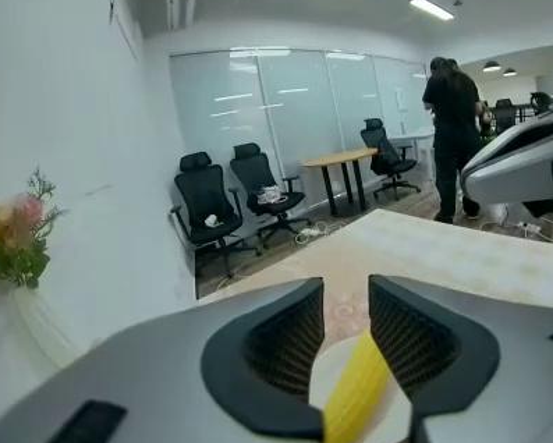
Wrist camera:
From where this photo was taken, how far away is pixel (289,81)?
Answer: 100.1 in.
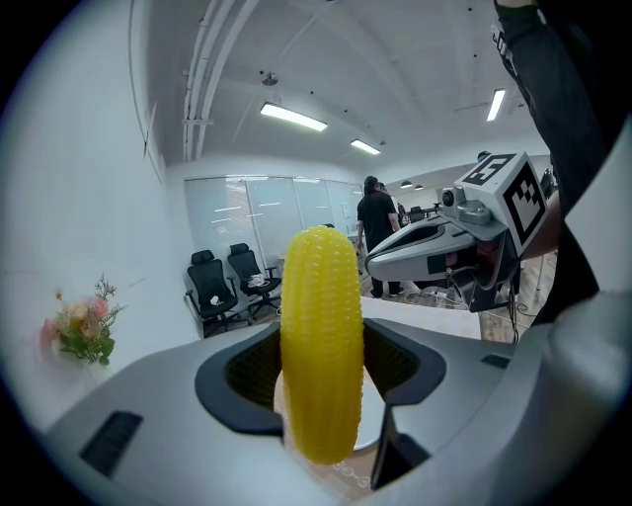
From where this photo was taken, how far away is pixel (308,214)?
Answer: 137.9 in.
